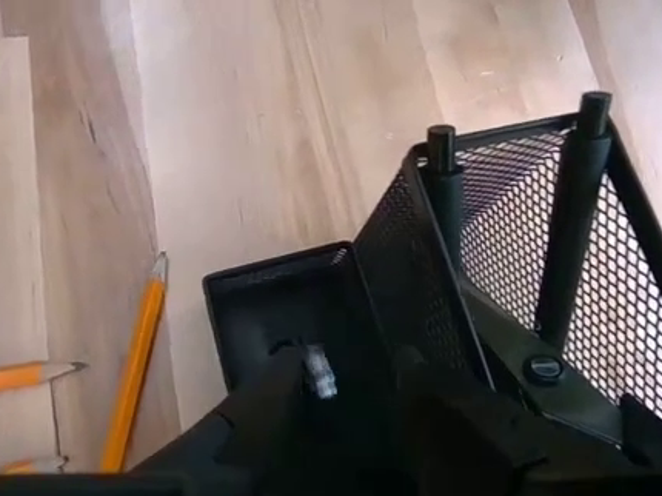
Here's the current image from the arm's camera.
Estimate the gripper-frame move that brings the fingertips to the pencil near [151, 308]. 2.8 inches to the left, then 0.8 inches down, then 3.0 inches forward
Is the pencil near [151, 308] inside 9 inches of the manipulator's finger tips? Yep
